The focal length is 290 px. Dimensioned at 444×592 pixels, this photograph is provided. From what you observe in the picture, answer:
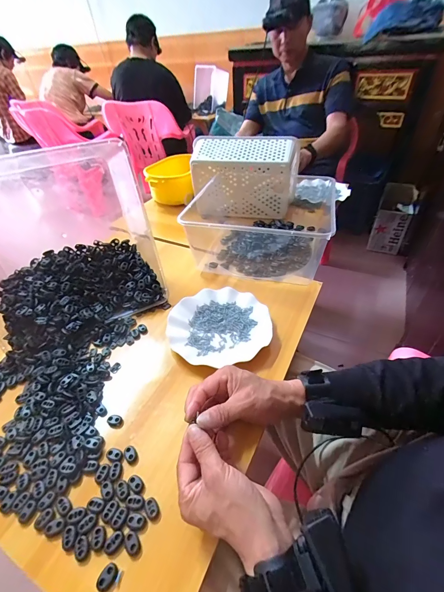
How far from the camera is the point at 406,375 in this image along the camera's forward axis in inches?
14.35

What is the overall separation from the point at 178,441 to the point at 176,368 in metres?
0.11

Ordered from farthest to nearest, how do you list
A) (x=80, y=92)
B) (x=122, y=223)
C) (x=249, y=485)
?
1. (x=80, y=92)
2. (x=122, y=223)
3. (x=249, y=485)

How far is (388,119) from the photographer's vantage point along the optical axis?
144.2cm

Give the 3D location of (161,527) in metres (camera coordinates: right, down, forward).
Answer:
(-0.068, 0.258, 0.319)

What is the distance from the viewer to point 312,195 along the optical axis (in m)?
0.92

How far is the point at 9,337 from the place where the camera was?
1.619ft

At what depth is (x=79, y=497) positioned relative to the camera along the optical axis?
1.126 feet

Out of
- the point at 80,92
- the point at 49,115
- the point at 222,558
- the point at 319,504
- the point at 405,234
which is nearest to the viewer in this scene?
the point at 222,558

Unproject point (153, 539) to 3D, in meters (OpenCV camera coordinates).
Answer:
(-0.075, 0.266, 0.312)

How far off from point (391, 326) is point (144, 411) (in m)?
1.14

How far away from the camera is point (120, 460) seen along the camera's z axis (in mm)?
370

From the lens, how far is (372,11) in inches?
56.21

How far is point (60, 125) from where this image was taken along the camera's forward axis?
1661mm

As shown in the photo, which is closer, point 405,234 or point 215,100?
point 405,234

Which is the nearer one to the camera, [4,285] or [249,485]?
[249,485]

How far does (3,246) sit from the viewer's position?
548mm

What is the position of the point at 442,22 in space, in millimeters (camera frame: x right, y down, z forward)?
(979, -1212, 1271)

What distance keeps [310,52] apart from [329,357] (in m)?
1.34

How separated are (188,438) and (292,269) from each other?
0.45m

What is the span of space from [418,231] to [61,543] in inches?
68.71

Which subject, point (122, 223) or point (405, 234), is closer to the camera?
point (122, 223)

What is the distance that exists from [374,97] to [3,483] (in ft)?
6.35
